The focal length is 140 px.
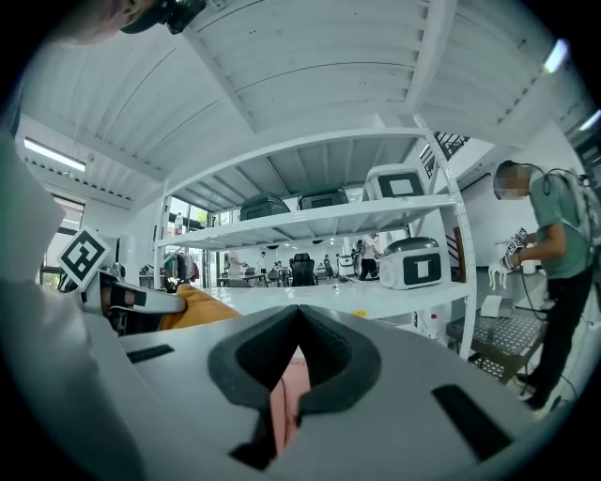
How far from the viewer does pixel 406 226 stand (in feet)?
3.300

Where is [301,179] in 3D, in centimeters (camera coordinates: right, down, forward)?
(0.5, -46.2, 107.1)

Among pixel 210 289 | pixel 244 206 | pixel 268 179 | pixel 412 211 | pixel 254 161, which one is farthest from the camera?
pixel 210 289

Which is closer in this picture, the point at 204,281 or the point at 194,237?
the point at 194,237

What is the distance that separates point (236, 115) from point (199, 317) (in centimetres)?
176.3

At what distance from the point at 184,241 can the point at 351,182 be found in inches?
54.03

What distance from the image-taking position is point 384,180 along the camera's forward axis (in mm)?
620

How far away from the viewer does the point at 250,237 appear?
1.006 metres

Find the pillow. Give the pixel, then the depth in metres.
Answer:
(194, 307), 0.166 metres

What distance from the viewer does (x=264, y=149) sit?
28.14 inches

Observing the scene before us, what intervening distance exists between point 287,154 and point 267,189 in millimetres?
446

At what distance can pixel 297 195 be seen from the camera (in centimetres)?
128.6

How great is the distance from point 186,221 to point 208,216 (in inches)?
168.46

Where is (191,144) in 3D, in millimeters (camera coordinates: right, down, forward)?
(-1558, -1332, 1477)

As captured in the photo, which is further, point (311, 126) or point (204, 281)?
point (204, 281)

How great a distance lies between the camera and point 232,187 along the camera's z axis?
106.3cm

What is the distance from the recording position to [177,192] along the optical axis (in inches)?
36.32

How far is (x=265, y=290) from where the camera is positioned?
1092 mm
